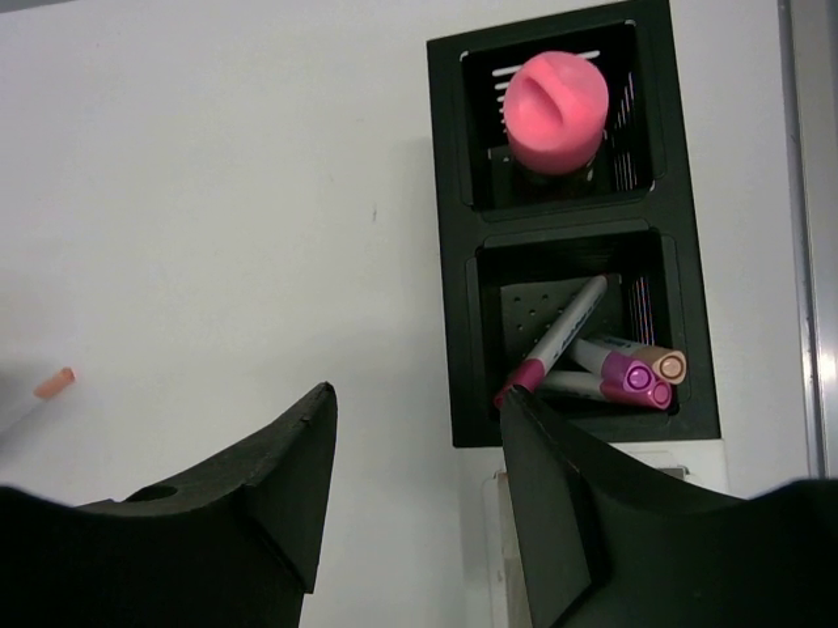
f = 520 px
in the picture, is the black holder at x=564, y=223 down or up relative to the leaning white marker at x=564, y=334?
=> Up
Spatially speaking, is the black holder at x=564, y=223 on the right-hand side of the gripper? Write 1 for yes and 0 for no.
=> 1
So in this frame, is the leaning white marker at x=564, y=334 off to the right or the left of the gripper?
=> Right
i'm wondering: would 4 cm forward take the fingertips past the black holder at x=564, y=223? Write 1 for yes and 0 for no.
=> 0
